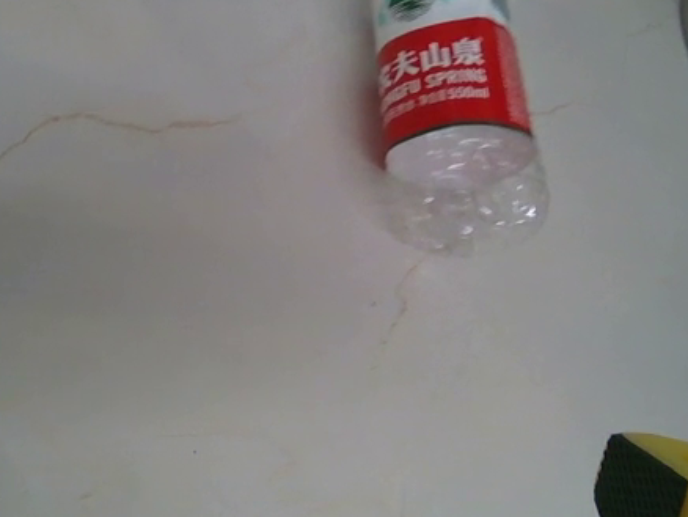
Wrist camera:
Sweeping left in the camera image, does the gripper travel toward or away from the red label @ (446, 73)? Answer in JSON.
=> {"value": "away from"}
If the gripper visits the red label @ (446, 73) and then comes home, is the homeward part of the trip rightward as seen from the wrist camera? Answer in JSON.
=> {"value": "no"}
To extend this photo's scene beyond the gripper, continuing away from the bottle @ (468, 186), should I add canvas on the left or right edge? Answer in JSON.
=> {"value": "left"}
